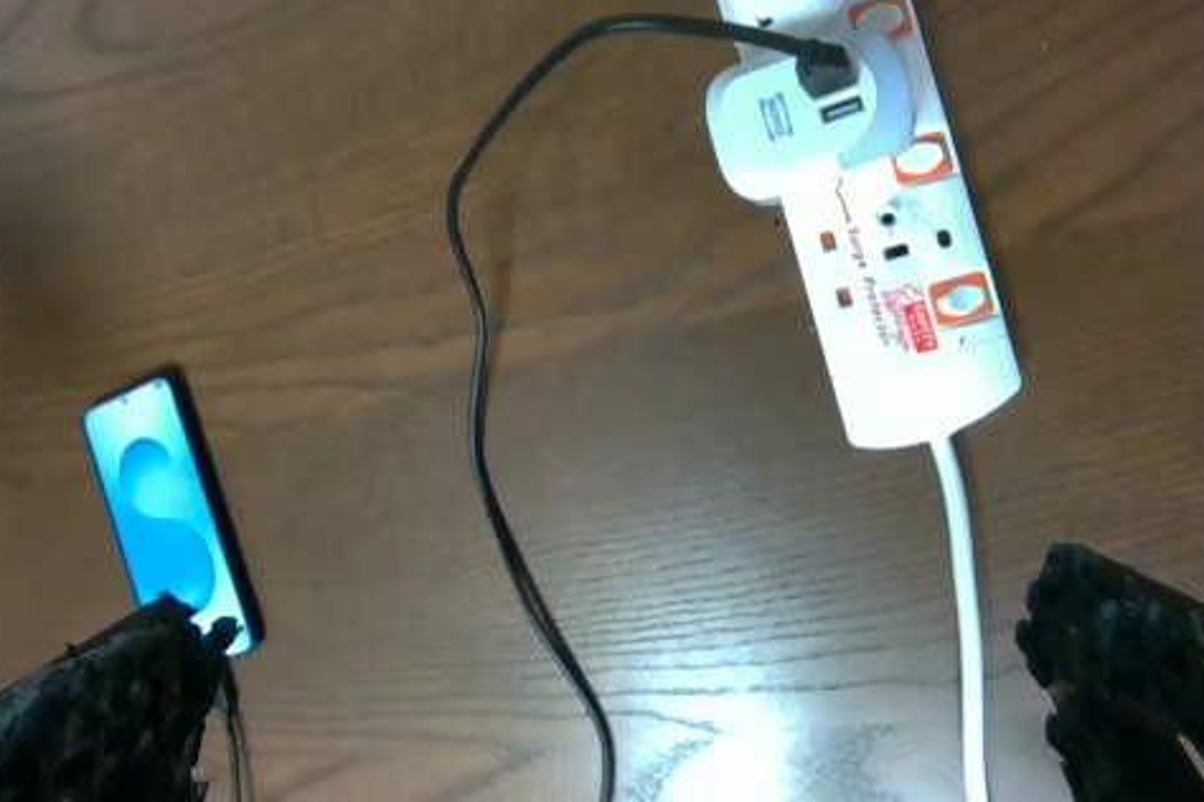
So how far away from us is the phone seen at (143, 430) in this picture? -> approximately 45.5 cm
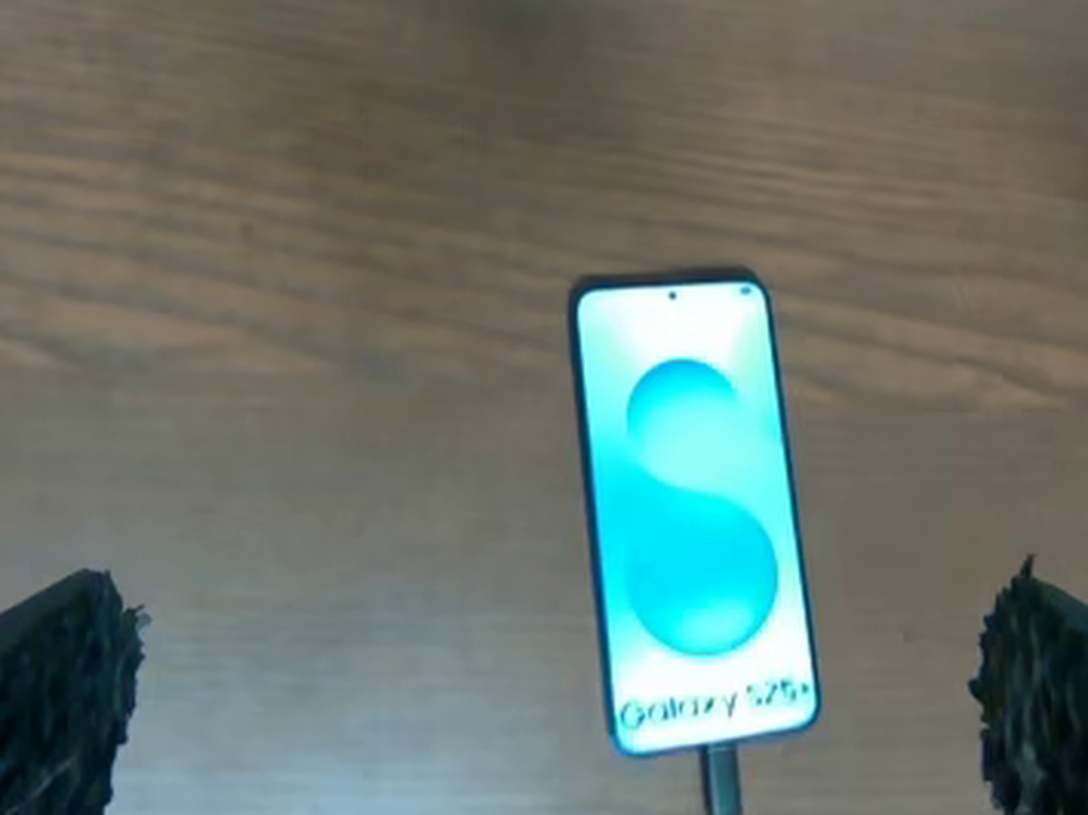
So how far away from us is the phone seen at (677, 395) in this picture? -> approximately 35.3 cm
